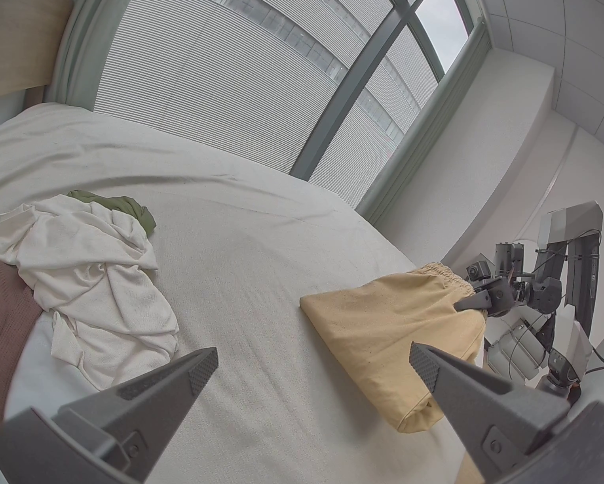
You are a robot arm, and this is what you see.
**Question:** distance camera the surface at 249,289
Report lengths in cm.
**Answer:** 33.5 centimeters.

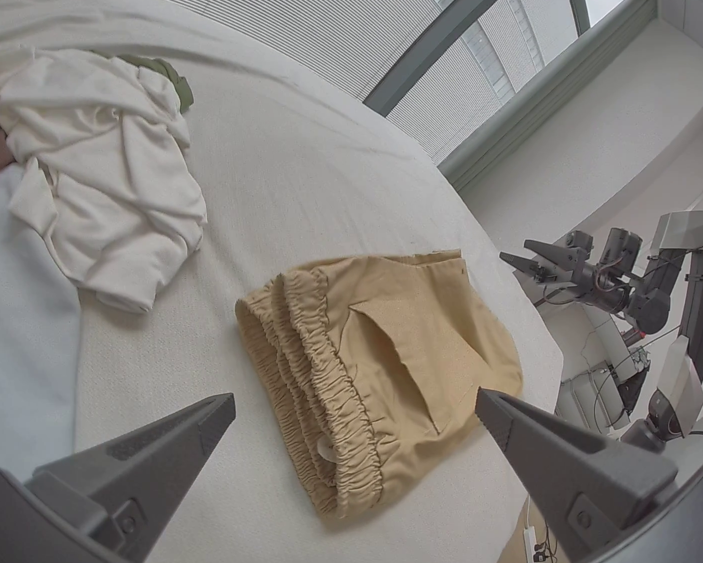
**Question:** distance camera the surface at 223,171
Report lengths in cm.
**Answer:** 23.9 centimeters.

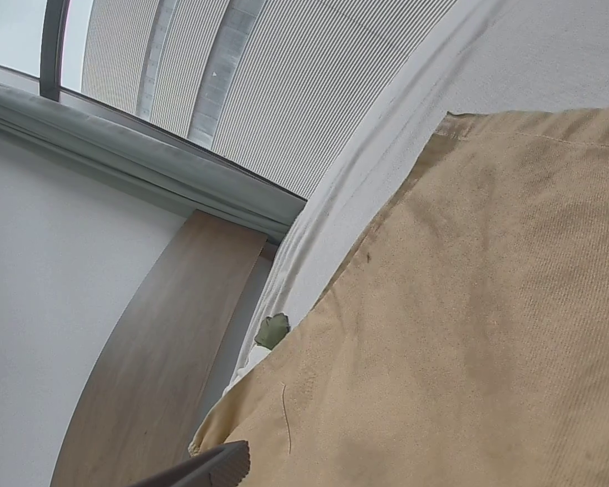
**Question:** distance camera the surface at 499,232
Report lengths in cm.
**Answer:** 9.4 centimeters.

